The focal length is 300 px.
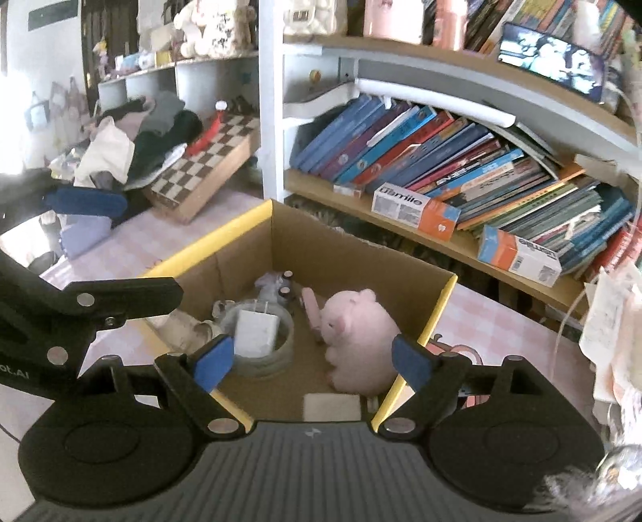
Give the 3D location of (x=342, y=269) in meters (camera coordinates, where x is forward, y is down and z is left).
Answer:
(0.344, 0.002, -0.037)

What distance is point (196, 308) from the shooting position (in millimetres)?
324

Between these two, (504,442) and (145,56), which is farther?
(145,56)

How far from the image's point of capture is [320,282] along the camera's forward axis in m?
0.380

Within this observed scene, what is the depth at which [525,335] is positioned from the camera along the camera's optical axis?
0.345 metres

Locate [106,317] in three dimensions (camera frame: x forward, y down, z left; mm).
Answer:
(90, 18, 74)

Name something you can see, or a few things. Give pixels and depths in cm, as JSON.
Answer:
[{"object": "cardboard box", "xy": [349, 257], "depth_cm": 32.9}]

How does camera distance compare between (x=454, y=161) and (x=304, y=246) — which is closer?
(x=304, y=246)

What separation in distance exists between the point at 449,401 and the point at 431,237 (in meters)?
0.428

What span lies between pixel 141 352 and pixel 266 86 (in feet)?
1.504

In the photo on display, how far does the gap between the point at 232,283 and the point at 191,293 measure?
0.207 ft

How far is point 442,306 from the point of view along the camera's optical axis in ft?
0.769

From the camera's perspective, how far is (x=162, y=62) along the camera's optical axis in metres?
0.664

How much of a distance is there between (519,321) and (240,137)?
1.965ft

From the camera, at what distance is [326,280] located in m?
0.371

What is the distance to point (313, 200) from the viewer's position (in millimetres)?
557

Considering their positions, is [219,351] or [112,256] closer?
[219,351]

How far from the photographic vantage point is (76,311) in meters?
0.079
